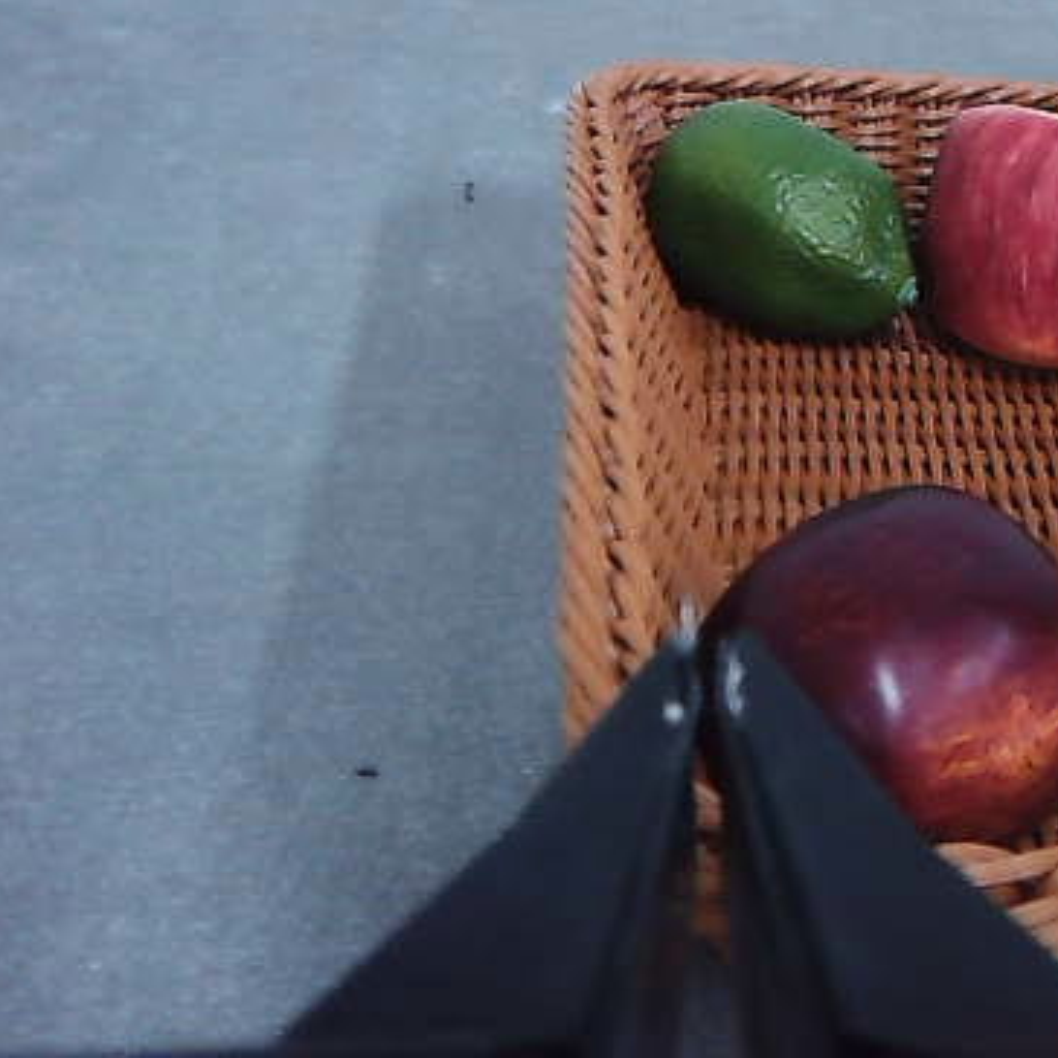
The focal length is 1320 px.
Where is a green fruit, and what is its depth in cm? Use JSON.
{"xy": [777, 222], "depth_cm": 35.0}
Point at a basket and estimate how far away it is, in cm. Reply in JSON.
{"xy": [713, 434], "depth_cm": 33.5}
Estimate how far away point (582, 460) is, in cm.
23.7
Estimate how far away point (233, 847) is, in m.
0.239
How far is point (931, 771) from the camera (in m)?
0.195
